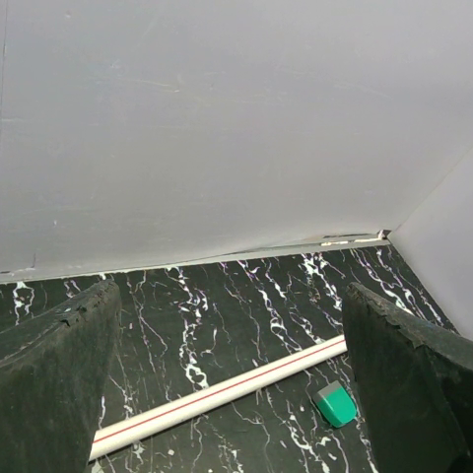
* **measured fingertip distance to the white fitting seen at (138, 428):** 37.0 cm
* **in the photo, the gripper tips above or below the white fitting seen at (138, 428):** above
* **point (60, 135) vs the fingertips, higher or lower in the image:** higher
